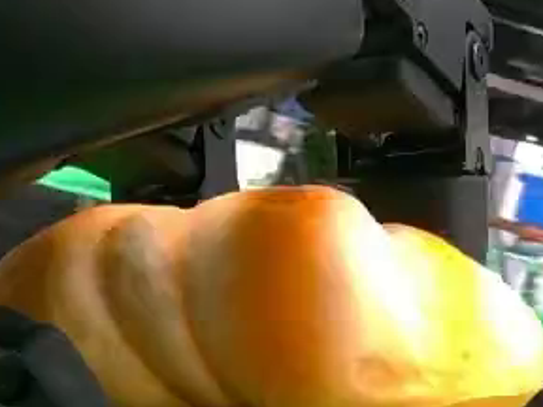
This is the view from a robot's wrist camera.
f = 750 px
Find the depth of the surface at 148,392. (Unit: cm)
10.8 centimeters.

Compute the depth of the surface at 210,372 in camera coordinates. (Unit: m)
0.108 meters.

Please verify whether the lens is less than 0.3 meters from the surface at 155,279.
Yep.

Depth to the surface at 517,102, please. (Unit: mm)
5182 millimeters.

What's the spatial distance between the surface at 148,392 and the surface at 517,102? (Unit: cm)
542.5 centimeters.

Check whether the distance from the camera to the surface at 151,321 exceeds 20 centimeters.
Nope.

